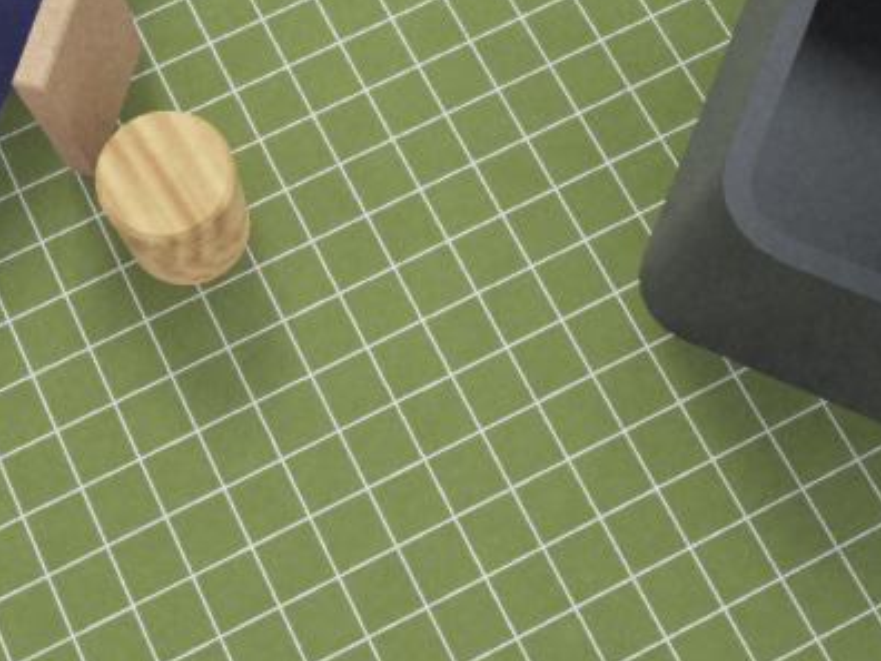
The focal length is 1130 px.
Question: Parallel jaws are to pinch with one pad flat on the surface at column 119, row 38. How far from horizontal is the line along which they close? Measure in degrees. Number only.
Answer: 0

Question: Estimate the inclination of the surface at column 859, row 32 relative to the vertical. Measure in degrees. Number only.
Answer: 90

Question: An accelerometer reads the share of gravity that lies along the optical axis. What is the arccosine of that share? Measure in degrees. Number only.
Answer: 14

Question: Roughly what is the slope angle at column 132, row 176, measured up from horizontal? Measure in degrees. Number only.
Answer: 0

